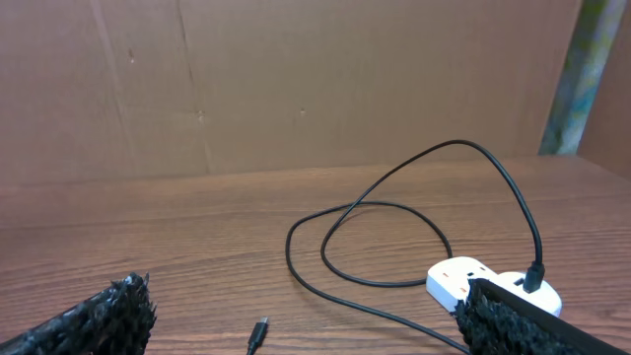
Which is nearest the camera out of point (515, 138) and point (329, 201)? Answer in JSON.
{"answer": "point (329, 201)"}
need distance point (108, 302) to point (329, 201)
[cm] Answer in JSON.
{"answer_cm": 45.4}
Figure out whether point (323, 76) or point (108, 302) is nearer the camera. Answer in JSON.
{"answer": "point (108, 302)"}
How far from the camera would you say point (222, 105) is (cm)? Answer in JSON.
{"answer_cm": 59.9}
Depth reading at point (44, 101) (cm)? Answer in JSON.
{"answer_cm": 58.5}
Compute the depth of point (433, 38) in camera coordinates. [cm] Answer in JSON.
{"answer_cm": 56.5}
